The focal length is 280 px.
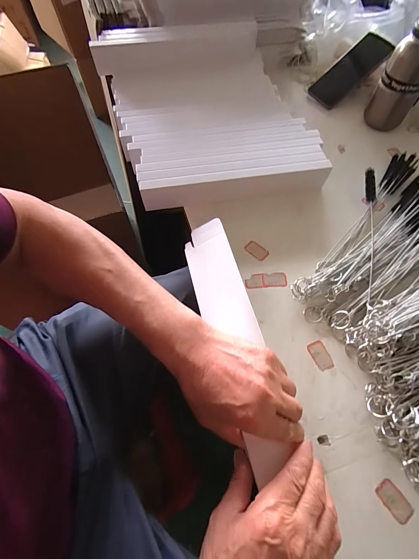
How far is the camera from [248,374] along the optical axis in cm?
25.3

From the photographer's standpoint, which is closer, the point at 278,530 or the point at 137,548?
the point at 278,530

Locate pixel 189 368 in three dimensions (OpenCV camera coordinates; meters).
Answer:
(-0.018, 0.082, 0.260)

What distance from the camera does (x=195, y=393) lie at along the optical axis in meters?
0.257

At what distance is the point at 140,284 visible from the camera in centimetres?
28.8

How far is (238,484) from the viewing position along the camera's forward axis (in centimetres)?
26.2

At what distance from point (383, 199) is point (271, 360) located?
37.7cm

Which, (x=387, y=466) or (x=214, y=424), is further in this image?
(x=387, y=466)

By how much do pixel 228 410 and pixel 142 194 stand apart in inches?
13.00

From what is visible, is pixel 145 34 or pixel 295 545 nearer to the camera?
pixel 295 545

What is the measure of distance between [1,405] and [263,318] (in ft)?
0.967

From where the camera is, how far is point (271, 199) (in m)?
0.483

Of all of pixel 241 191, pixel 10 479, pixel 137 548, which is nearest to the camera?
pixel 10 479

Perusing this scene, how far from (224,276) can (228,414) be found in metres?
0.167

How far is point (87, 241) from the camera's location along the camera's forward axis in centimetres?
29.5

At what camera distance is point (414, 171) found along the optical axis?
1.625ft

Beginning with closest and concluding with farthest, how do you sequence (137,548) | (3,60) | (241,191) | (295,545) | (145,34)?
1. (295,545)
2. (137,548)
3. (241,191)
4. (145,34)
5. (3,60)

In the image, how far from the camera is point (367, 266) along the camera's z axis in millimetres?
403

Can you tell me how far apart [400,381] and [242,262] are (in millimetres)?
241

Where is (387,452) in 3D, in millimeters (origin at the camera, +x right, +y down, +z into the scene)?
(197, 191, 312)

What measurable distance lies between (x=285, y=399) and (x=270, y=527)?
0.092m

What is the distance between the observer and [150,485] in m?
0.466

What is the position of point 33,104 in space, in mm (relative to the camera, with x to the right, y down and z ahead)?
(-528, -526, 846)
